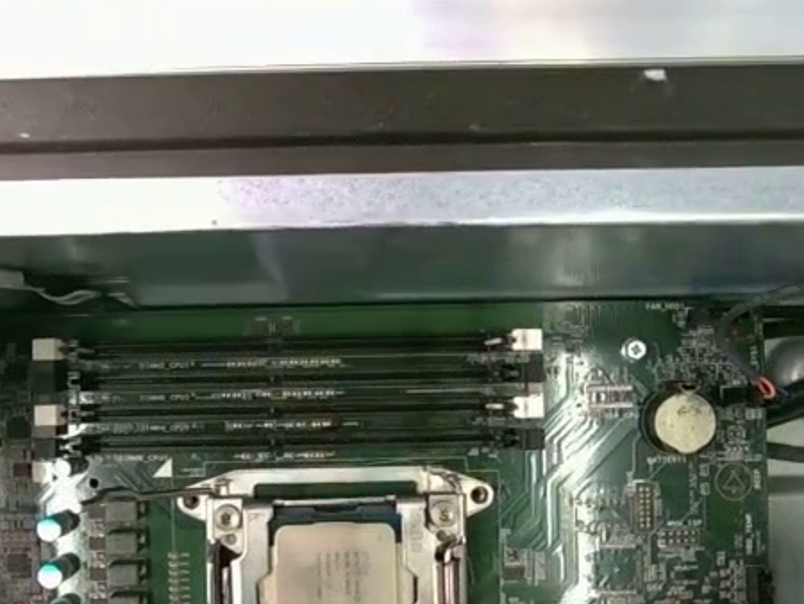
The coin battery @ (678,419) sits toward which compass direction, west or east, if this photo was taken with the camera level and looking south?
west
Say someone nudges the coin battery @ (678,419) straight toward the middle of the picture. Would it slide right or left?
left
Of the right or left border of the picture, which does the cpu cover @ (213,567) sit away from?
right
